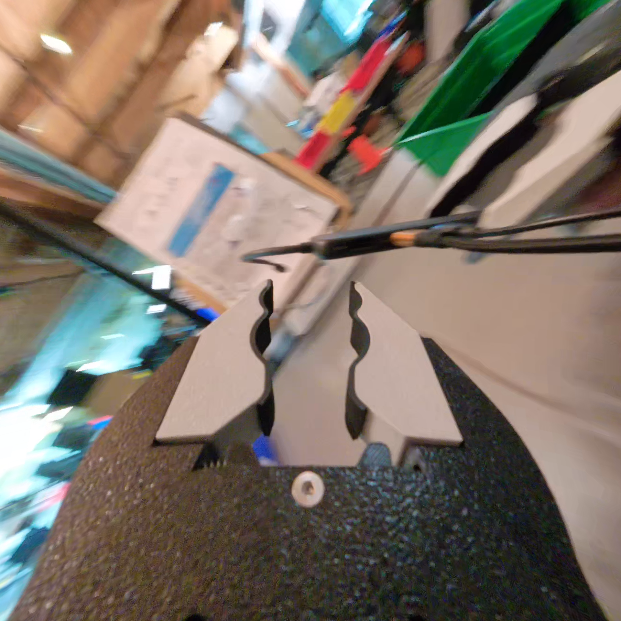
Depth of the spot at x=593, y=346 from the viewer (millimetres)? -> 193 millimetres
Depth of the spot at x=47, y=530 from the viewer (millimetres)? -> 2796 millimetres
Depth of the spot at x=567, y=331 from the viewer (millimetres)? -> 210 millimetres
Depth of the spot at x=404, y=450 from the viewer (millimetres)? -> 63 millimetres
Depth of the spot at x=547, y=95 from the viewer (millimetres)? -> 154 millimetres
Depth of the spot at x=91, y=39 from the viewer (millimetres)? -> 3119 millimetres
